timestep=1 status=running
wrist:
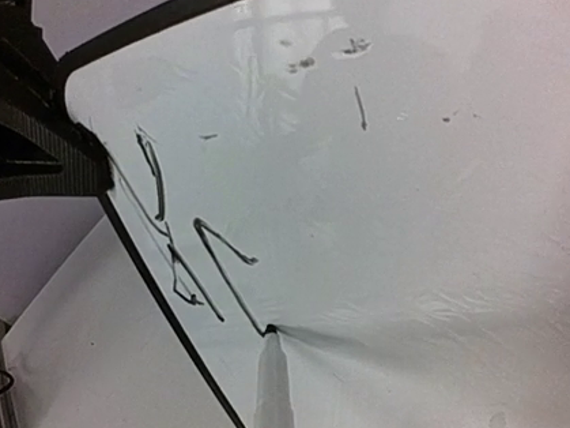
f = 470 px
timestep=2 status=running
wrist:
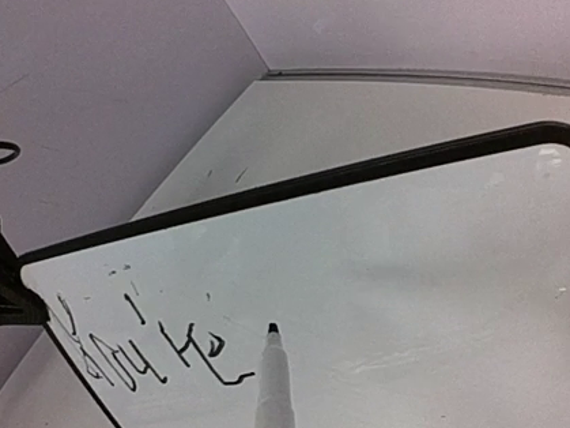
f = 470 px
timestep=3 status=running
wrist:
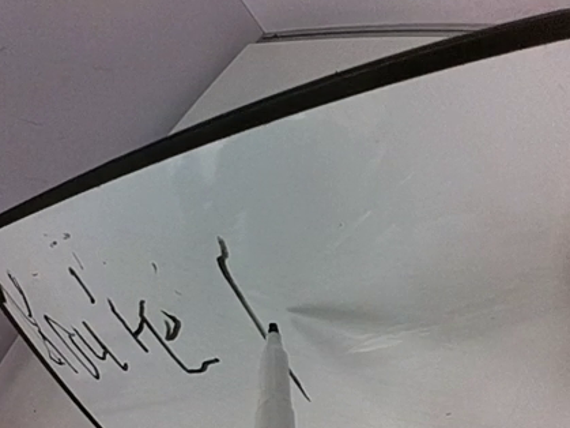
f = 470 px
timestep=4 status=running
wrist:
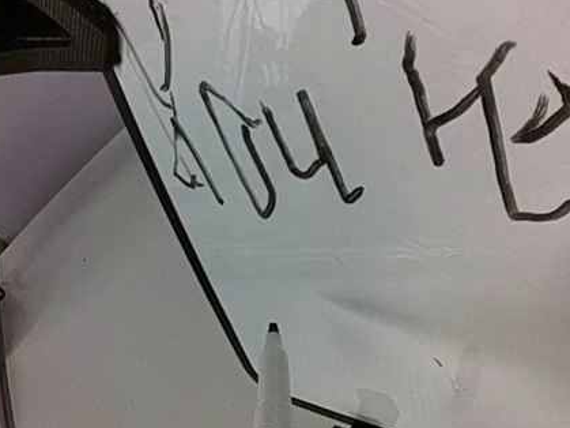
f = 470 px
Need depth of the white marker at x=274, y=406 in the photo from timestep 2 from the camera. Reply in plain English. The depth is 11.1 cm.
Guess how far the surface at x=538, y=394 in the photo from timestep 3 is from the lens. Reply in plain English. About 12.9 cm from the camera.
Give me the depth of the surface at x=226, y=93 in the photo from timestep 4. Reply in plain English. I'd say 12.3 cm.
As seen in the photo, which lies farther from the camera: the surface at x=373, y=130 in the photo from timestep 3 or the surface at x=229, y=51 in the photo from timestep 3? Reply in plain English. The surface at x=229, y=51 in the photo from timestep 3.
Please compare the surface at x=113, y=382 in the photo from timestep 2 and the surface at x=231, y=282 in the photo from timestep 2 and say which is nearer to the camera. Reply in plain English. Closer: the surface at x=231, y=282 in the photo from timestep 2
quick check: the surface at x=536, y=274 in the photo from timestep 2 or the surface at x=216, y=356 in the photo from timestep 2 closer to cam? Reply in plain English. Pretty sure it's the surface at x=536, y=274 in the photo from timestep 2.
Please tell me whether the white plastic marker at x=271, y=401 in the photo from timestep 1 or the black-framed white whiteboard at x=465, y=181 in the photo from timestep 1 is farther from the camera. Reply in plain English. The white plastic marker lies farther out.
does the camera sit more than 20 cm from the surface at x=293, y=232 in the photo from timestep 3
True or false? false
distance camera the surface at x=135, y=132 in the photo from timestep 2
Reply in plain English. Somewhere near 66.8 cm.
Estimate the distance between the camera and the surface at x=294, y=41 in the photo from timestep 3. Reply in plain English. 63.7 cm, roughly.
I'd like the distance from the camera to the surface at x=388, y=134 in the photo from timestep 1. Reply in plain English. That's 8.8 cm.
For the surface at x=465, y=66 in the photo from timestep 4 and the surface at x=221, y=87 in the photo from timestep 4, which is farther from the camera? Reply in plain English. The surface at x=221, y=87 in the photo from timestep 4 is farther.
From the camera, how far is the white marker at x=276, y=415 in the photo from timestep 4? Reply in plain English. Estimated at 10.5 cm.
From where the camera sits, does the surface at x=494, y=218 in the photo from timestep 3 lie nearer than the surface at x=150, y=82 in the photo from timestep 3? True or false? true
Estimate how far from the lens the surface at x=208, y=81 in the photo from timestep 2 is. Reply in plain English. Depth: 73.3 cm.
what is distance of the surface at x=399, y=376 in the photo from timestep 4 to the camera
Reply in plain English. Approximately 15.3 cm.
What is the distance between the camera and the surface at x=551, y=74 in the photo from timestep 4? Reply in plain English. Roughly 7.6 cm.
